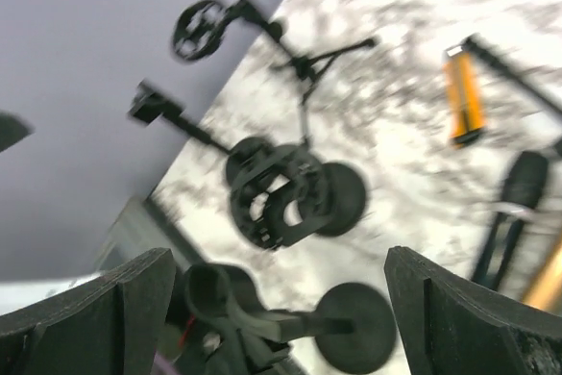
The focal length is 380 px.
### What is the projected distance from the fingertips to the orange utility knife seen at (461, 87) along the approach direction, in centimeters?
33.5

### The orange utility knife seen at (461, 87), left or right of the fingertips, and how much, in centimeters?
right by 21.8

